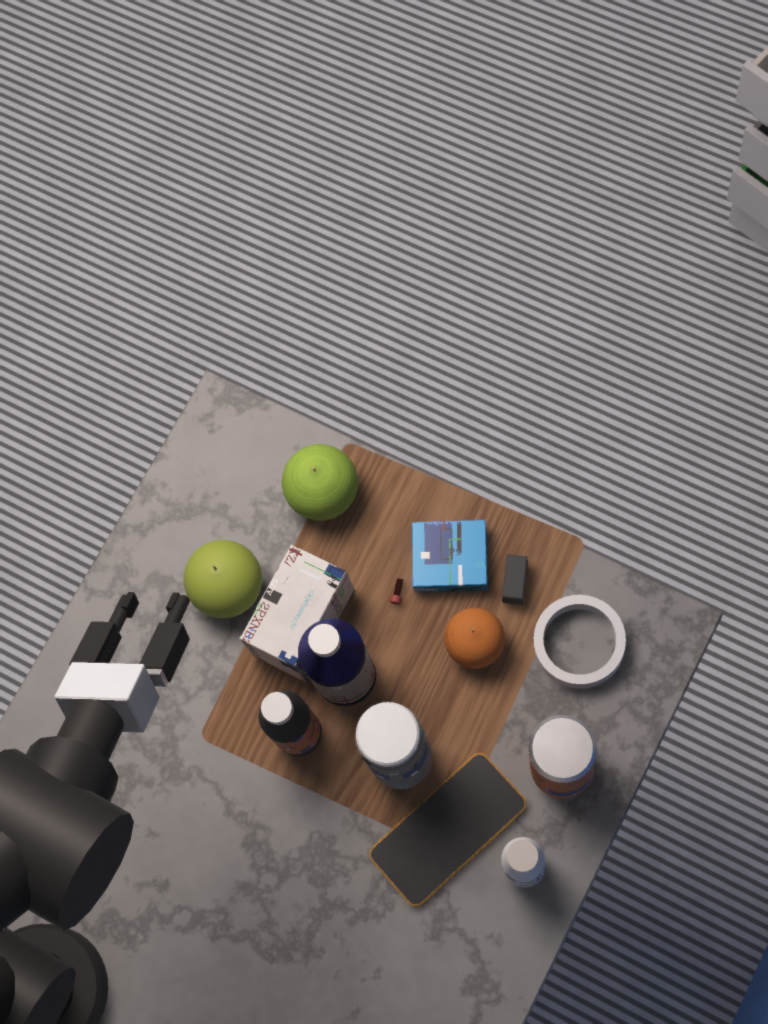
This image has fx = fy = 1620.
[request] How far does the camera sit from the bottle at pixel (290, 723)? Roughly is fine. Write numbers in words.
[reply] One hundred sixty centimetres.
[request] Would you say the point at (312, 1) or the block at pixel (514, 579) is farther from the camera?
[reply] The point at (312, 1).
[request] Distance of the block at pixel (514, 579) relative to the point at (445, 240)? Roughly is fine. Write numbers in words.
[reply] One hundred twenty-five centimetres.
[request] I wonder if the point at (97, 858) is further away from the camera than the point at (503, 1). (yes/no)
[reply] No.
[request] How far away from the viewer does the point at (467, 766) sit? Roughly is fine. Write numbers in words.
[reply] One hundred sixty-eight centimetres.
[request] How far from the camera would you say the point at (42, 778) is? Roughly is fine. Write numbers in words.
[reply] One hundred twenty-four centimetres.
